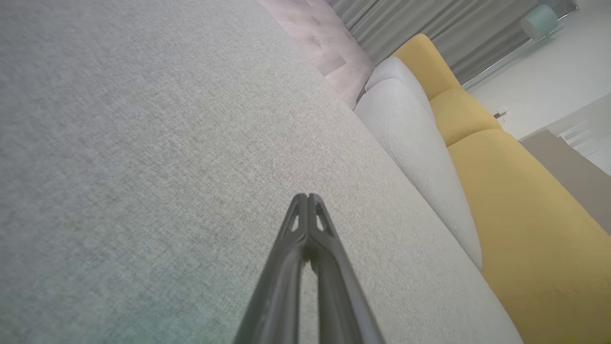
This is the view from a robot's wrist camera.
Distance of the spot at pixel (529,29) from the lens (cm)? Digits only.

223.7

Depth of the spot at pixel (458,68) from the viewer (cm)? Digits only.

298.3

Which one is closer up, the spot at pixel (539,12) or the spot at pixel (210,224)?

spot at pixel (210,224)

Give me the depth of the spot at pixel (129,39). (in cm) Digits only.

15.0

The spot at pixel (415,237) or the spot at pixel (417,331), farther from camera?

spot at pixel (415,237)

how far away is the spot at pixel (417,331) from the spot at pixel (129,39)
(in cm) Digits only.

32.2

